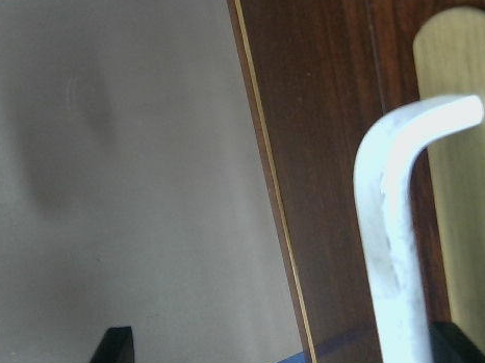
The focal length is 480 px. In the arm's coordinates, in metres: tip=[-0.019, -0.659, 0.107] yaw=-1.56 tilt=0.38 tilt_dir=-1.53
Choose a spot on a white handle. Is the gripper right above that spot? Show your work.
White handle: pixel (388, 224)
Where the gripper would land: (190, 250)
Offset right in the picture ~ 0.008 m
Offset up in the picture ~ 0.047 m
Picture right, in the arm's axes = (cos(yaw), sin(yaw)) = (cos(-1.56), sin(-1.56)) = (0.011, -1.000)
Picture up, in the arm's axes = (-sin(yaw), cos(yaw)) = (1.000, 0.011)
Move = offset right * picture right + offset up * picture up = 0.008 * (0.011, -1.000) + 0.047 * (1.000, 0.011) = (0.047, -0.007) m
New position = tip + move = (-0.019, -0.659) + (0.047, -0.007) = (0.028, -0.666) m
Distance to move = sqrt(0.047**2 + (-0.007)**2) = 0.048 m
Lined up (within 0.02 m)? 0.048 >= 0.02, so no
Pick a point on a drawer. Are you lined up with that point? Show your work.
Drawer: pixel (341, 67)
Where the gripper would land: (190, 250)
Offset right in the picture ~ 0.032 m
Offset up in the picture ~ 0.090 m
Picture right, in the arm's axes = (cos(yaw), sin(yaw)) = (cos(-1.56), sin(-1.56)) = (0.011, -1.000)
Picture up, in the arm's axes = (-sin(yaw), cos(yaw)) = (1.000, 0.011)
Move = offset right * picture right + offset up * picture up = 0.032 * (0.011, -1.000) + 0.090 * (1.000, 0.011) = (0.090, -0.031) m
New position = tip + move = (-0.019, -0.659) + (0.090, -0.031) = (0.071, -0.690) m
Distance to move = sqrt(0.090**2 + (-0.031)**2) = 0.095 m
Lined up (within 0.02 m)? 0.095 >= 0.02, so no
